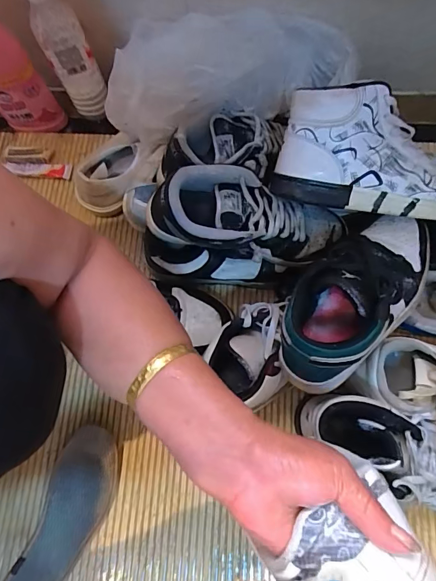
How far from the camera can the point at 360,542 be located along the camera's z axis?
0.849 ft

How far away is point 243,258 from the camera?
1.741ft

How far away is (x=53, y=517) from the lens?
1.750 ft

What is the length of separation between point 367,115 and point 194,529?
536mm

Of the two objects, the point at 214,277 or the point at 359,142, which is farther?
the point at 214,277

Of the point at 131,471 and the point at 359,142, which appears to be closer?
the point at 359,142

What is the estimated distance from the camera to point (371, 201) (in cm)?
44.0

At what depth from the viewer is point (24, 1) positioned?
577 millimetres

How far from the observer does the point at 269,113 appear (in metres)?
0.600

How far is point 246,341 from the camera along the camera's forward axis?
488 mm

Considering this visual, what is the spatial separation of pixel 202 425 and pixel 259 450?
44mm

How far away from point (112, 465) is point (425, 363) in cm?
42.2

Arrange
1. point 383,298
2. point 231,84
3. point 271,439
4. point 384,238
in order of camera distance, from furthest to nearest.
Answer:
point 231,84, point 384,238, point 383,298, point 271,439

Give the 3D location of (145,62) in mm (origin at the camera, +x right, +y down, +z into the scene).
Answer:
(-103, -325, 548)

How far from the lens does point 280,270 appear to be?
0.544m

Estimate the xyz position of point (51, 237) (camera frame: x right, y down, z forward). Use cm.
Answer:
(-12.2, -4.0, 29.2)

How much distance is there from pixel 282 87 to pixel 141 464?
0.571 meters

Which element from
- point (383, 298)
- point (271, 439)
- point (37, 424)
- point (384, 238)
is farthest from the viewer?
point (384, 238)

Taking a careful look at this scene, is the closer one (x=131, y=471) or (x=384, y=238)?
(x=384, y=238)

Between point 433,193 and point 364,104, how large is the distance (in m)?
0.127

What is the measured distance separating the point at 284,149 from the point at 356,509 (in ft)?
1.195

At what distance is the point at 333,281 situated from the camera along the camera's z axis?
1.285 ft

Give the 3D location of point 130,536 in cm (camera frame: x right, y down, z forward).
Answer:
(-11.0, 31.1, 52.1)
